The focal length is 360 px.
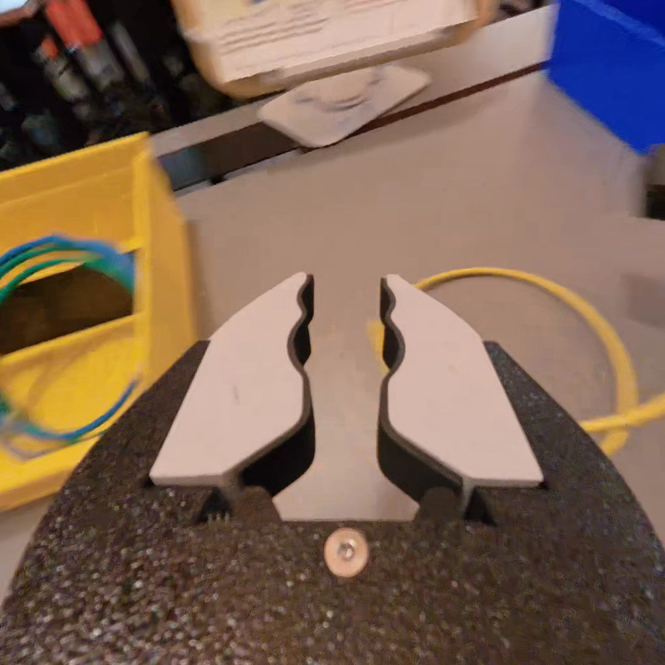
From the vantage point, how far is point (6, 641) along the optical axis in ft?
0.162

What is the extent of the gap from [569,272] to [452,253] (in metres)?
0.104

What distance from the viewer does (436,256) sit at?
34.4cm

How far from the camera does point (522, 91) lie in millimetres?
455

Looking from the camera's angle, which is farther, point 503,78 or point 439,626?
point 503,78

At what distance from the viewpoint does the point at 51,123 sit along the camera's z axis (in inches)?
71.21

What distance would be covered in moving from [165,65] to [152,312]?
0.655 meters

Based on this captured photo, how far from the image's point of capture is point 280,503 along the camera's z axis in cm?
26.3

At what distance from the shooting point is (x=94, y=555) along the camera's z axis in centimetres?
5.6

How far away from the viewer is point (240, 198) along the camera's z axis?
43.9 centimetres

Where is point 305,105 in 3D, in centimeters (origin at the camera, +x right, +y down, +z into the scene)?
(-3.8, -34.5, 51.5)

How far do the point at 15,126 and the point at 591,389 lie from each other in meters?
2.386

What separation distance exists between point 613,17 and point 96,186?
0.564m

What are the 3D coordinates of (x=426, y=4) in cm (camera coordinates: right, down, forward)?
(10.3, -35.7, 35.6)

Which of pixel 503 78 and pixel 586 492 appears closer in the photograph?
pixel 586 492

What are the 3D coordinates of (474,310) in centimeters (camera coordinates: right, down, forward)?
(12.7, -2.1, 30.9)

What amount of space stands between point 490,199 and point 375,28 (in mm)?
225

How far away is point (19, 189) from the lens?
0.362m

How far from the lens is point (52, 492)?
0.298 m

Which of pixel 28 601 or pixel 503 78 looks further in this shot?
pixel 503 78

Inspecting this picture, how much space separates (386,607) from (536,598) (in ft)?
0.062
